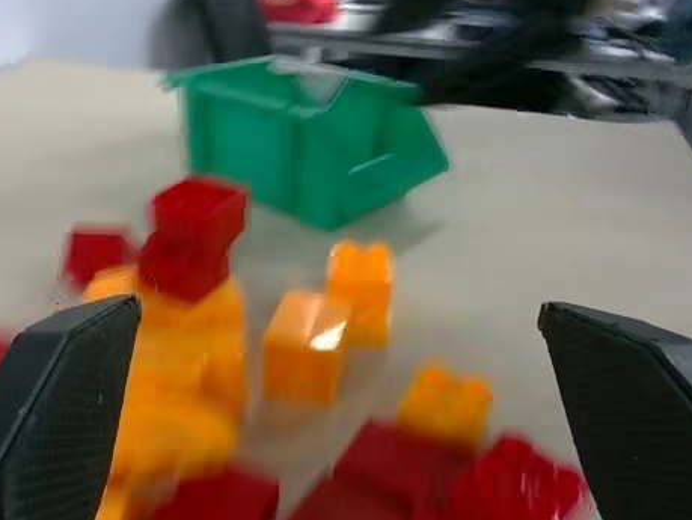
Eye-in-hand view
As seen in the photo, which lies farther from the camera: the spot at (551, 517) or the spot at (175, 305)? The spot at (175, 305).
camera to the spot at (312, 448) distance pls Approximately 226 mm.
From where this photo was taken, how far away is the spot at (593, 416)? Approximately 88 mm.
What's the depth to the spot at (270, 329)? Approximately 236 mm.
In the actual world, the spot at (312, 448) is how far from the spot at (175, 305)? Approximately 78 mm.
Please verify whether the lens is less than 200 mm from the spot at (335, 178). Nope.
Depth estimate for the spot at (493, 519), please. Approximately 163 mm.
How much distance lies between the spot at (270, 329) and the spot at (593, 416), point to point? Approximately 162 mm.
